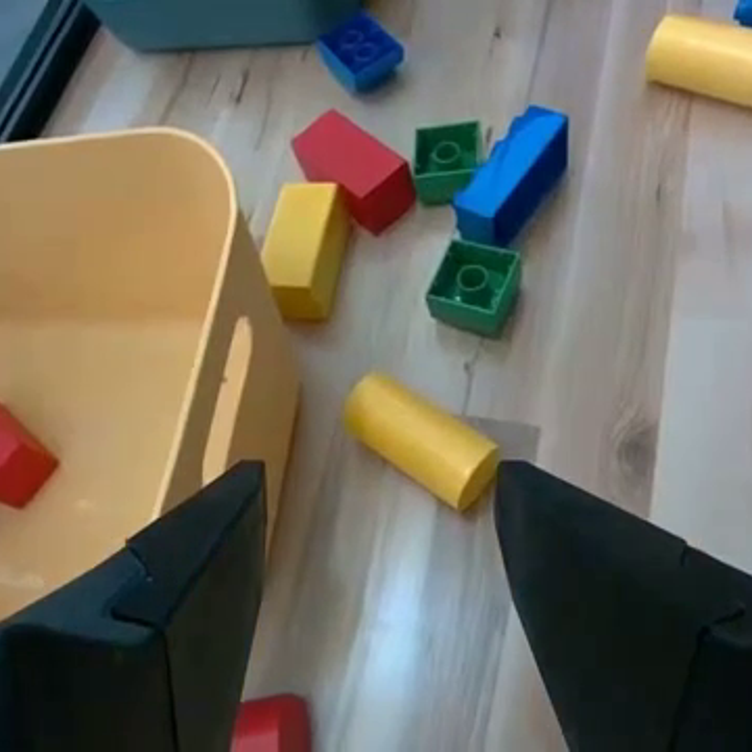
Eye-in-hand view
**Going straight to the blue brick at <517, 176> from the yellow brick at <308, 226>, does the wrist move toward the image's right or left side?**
Right

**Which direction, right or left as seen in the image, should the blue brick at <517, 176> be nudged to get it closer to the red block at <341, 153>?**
Left

